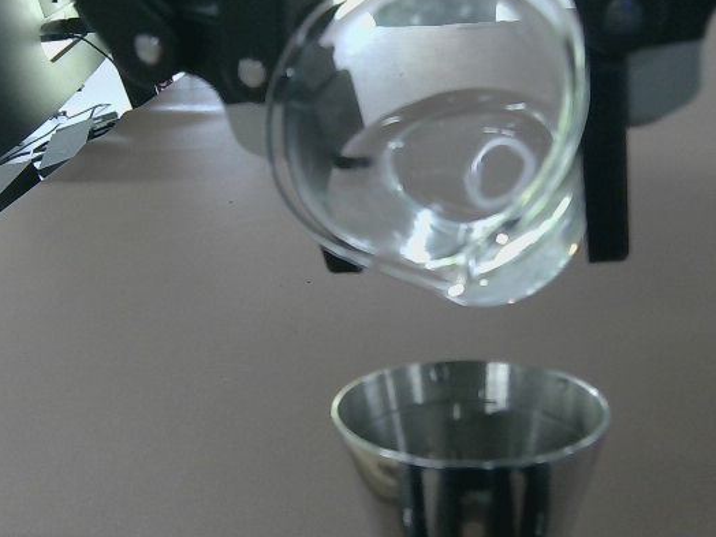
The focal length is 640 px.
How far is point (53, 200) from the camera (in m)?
0.623
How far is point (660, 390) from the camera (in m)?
0.331
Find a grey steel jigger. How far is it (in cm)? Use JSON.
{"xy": [474, 452], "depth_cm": 13.6}
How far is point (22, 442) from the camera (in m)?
0.349
